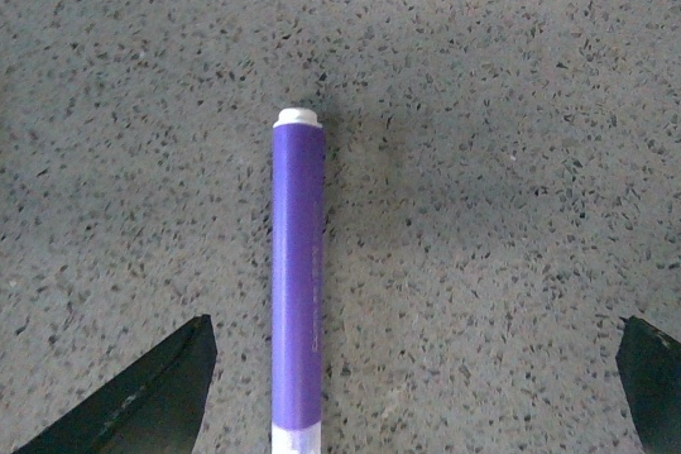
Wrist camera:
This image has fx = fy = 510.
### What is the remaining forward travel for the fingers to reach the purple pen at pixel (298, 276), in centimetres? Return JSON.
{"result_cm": 4.7}

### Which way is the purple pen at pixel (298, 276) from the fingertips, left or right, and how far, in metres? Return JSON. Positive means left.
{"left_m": 0.029}

